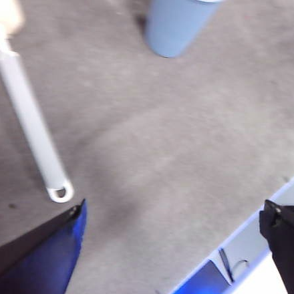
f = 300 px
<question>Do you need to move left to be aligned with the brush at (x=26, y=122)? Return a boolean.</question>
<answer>true</answer>
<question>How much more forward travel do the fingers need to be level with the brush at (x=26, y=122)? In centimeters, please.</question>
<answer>approx. 17.2 centimeters</answer>
